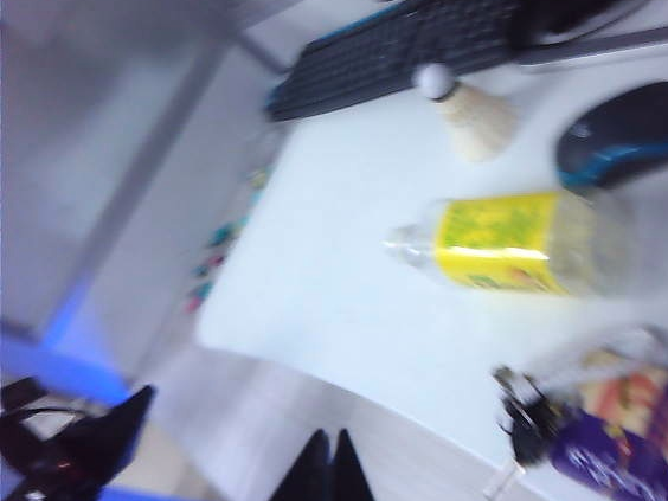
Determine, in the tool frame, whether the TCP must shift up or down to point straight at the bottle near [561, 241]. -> Down
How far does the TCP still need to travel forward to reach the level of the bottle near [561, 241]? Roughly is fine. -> Roughly 19 centimetres
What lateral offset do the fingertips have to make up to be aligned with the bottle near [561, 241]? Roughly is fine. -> Right: 10 centimetres
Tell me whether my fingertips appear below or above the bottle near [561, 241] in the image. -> Below
